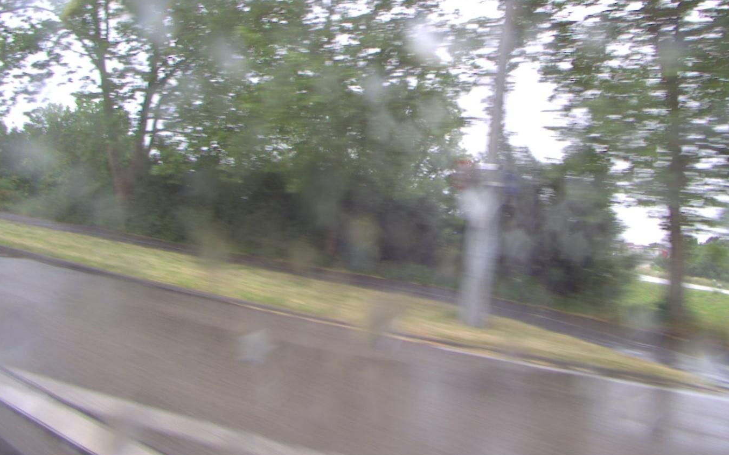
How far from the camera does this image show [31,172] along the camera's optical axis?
33.3 m

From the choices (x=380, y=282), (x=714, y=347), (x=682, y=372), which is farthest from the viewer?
(x=380, y=282)

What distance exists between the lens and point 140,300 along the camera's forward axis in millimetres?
9210

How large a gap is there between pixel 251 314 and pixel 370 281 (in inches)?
309

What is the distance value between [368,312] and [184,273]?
4.90 meters

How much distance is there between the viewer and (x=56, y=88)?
21.1m

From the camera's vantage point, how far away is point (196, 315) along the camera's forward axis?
28.1ft

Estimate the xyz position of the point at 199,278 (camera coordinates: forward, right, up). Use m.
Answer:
(12.36, -3.70, -1.11)

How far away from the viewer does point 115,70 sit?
20126mm

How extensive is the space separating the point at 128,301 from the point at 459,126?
8.21 m

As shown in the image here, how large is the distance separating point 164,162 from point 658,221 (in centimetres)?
1929

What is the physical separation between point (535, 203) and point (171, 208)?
1496cm

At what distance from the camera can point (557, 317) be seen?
13.3 meters

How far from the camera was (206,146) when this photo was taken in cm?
1888

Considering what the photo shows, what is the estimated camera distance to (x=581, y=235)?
18.2 meters

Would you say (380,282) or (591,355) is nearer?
(591,355)

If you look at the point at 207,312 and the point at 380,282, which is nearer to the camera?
the point at 207,312

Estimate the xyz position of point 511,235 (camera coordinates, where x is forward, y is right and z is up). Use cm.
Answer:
(1817, 514, -26)

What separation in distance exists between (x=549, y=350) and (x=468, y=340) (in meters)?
1.43

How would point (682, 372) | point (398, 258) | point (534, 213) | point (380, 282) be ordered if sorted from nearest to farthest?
point (682, 372) < point (380, 282) < point (534, 213) < point (398, 258)

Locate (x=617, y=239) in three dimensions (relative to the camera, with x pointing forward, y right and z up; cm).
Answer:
(1772, 877, -40)

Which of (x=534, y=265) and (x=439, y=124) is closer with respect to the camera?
(x=439, y=124)

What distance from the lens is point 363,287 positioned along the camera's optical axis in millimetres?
14704
